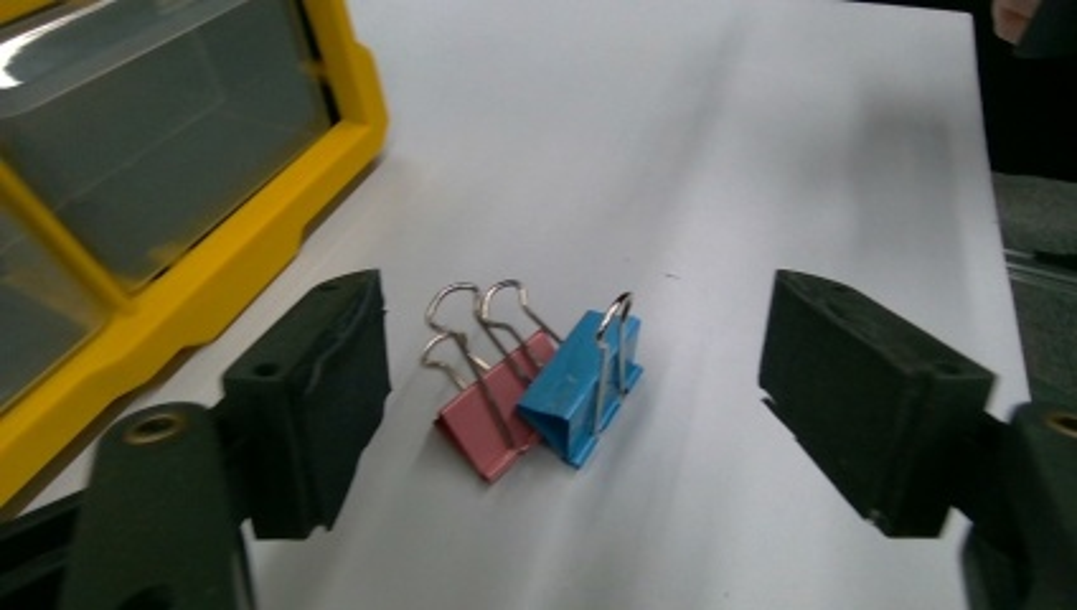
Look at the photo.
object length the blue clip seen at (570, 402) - 4 centimetres
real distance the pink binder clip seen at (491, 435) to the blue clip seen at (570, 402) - 3 centimetres
